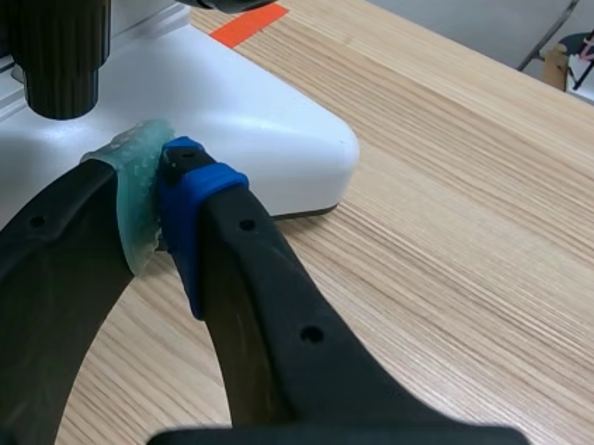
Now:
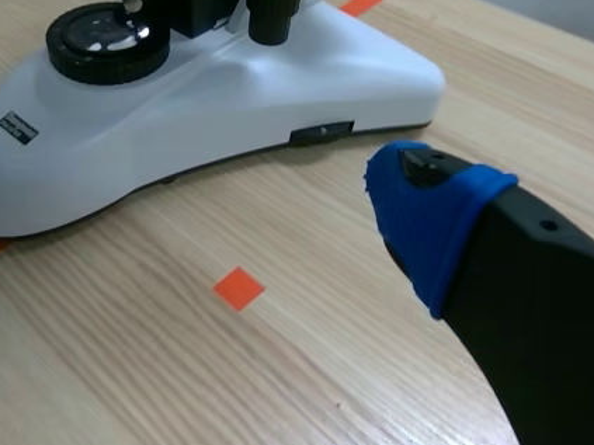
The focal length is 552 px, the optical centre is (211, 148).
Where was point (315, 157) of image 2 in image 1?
[167, 266]
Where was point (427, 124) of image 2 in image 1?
[332, 208]
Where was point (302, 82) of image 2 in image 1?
hidden
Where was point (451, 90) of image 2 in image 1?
[368, 153]
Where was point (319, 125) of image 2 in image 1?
hidden
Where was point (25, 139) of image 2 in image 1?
out of view
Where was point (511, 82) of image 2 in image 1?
[442, 134]
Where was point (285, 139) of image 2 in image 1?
hidden
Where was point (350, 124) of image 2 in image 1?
hidden
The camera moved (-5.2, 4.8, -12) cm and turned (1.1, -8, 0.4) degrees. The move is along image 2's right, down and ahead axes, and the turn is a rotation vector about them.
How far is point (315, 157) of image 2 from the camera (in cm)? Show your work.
In image 1: (167, 266)
Lens distortion: small
Corrected for the turn = (167, 266) rotated by (-1.1, 8, -0.4) degrees = (245, 277)
Shift in y = 277 - 157 = 120 px
Pixels from centre = 277 - 148 = 129 px
Depth = (focal length × move down - pixels from centre × move ahead) / shift = (552 × 4.8 - 129 × (-12)) / 120 = (2649.6 - (-1548)) / 120 = 4197.6 / 120 = 35.0 cm
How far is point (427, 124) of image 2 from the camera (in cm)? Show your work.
In image 1: (332, 208)
Lens distortion: small
Corrected for the turn = (332, 208) rotated by (-1.1, 8, -0.4) degrees = (417, 220)
Shift in y = 220 - 124 = 96 px
Pixels from centre = 220 - 148 = 72 px
Depth = (focal length × move down - pixels from centre × move ahead) / shift = (552 × 4.8 - 72 × (-12)) / 96 = (2649.6 - (-864)) / 96 = 3513.6 / 96 = 36.6 cm
